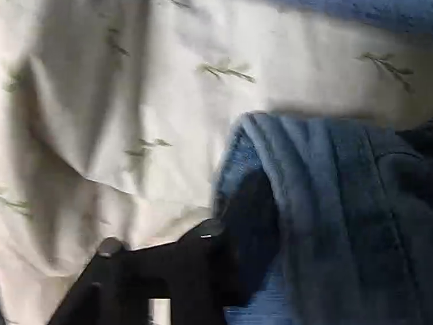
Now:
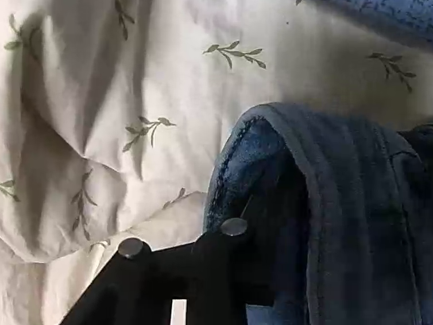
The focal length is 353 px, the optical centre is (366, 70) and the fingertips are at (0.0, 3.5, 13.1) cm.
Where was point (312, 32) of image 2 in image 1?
[298, 40]
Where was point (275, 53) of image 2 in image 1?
[262, 66]
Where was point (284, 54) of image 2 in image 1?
[270, 66]
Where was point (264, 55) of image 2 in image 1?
[252, 69]
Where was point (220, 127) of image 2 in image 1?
[212, 142]
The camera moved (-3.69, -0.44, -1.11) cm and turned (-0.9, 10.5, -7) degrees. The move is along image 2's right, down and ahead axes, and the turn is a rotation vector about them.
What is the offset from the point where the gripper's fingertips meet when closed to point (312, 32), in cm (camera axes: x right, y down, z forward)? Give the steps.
Match in image 1: (298, 40)
Lens distortion: small
Corrected for the turn = (298, 40) rotated by (0.9, -10.5, 7) degrees = (232, 20)
Shift in x = 232 − 312 = -80 px
Pixels from centre = 232 − 366 = -134 px
Depth = (focal length × move right − pixels from centre × move ahead) ÷ shift = (353 × (-3.69) − (-134) × (-1.11)) ÷ (-80) = (-1302.57 − 148.74) ÷ (-80) = -1451.31 ÷ (-80) = 18.1 cm
Right of the camera = (x − centre x) × depth ÷ focal length = (312 − 366) × 18.1 ÷ 353 = -2.8 cm
Down from the camera = (y − centre y) × depth ÷ focal length = (32 − 70) × 18.1 ÷ 353 = -1.9 cm
From the fingertips = (right, down, depth) − fingertips = (-2.8, -1.9, 18.1) − (0.0, 3.5, 13.1) = (-2.8, -5.4, 5.0) cm
If I closed now, would that point be between the fingertips? no
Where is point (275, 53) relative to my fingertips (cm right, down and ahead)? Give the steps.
Match in image 1: (262, 66)
Lens distortion: small
Corrected for the turn = (262, 66) rotated by (0.9, -10.5, 7) degrees = (189, 42)
Shift in x = 189 − 275 = -86 px
Pixels from centre = 189 − 366 = -177 px
Depth = (focal length × move right − pixels from centre × move ahead) ÷ shift = (353 × (-3.69) − (-177) × (-1.11)) ÷ (-86) = (-1302.57 − 196.47) ÷ (-86) = -1499.04 ÷ (-86) = 17.4 cm
Right of the camera = (x − centre x) × depth ÷ focal length = (275 − 366) × 17.4 ÷ 353 = -4.5 cm
Down from the camera = (y − centre y) × depth ÷ focal length = (53 − 70) × 17.4 ÷ 353 = -0.8 cm
From the fingertips = (right, down, depth) − fingertips = (-4.5, -0.8, 17.4) − (0.0, 3.5, 13.1) = (-4.5, -4.3, 4.3) cm
If I closed now, would that point be between the fingertips? no
